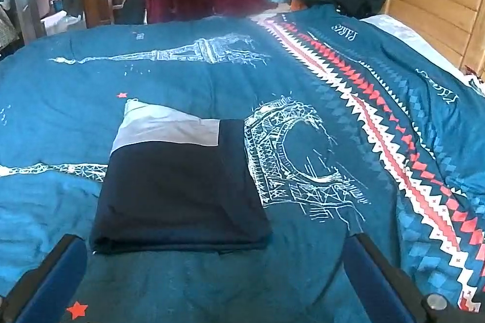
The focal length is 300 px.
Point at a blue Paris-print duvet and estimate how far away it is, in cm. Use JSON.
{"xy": [22, 100], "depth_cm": 74.8}
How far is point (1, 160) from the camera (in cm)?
55.9
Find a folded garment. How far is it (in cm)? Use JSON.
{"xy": [178, 188], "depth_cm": 46.8}
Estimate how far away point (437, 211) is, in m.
0.395
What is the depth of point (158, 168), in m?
0.495
